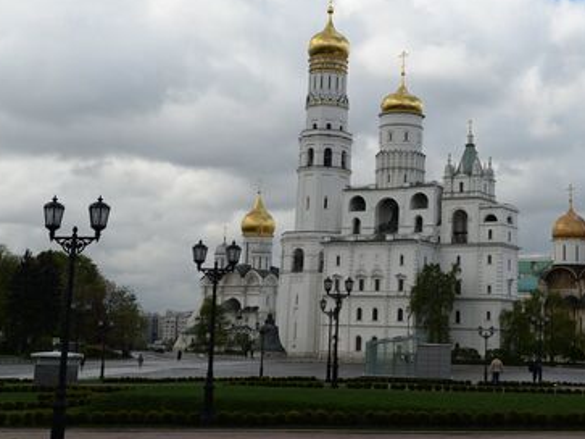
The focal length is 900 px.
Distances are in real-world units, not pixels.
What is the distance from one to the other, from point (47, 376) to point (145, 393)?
24.4 ft

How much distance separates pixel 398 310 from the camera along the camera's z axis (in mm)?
75670

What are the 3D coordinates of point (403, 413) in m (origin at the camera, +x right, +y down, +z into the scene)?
(2.65, 4.63, 21.38)

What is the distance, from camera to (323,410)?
861 inches

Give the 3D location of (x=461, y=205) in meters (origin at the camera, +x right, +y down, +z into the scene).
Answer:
(14.62, -1.17, 77.01)

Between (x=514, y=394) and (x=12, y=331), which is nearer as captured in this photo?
(x=514, y=394)

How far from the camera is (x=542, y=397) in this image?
2922 cm

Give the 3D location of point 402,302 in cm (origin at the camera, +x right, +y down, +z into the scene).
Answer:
(924, 700, 7558)

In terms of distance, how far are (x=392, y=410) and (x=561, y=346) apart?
52.8m

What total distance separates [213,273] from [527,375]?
3788cm

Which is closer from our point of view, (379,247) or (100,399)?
(100,399)

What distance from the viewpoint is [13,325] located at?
7799cm

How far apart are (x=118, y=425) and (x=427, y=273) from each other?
53.0 m

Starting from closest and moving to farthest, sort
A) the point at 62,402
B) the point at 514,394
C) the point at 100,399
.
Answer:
the point at 62,402
the point at 100,399
the point at 514,394

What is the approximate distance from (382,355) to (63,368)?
95.9 ft

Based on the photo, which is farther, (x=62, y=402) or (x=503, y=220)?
(x=503, y=220)

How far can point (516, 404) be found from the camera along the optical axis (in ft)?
83.8

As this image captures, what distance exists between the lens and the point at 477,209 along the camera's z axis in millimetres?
76218

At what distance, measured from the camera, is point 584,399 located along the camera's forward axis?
28.3m

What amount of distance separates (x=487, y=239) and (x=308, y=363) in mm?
18799

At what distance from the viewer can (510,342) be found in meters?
70.2

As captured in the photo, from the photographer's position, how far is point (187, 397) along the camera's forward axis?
2514 centimetres

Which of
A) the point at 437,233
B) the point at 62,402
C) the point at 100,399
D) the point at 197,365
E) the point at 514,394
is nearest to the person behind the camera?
the point at 62,402
